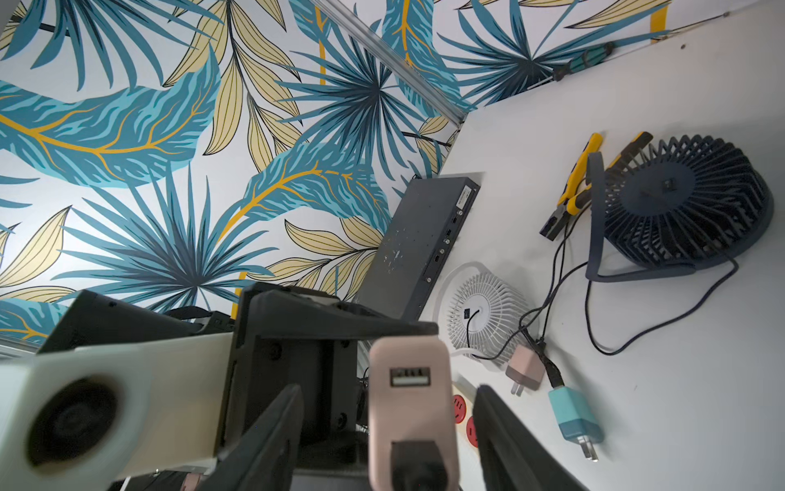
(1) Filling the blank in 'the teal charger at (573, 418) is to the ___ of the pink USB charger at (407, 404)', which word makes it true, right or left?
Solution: right
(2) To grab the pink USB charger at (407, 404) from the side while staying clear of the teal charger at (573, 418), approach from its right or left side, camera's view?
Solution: left
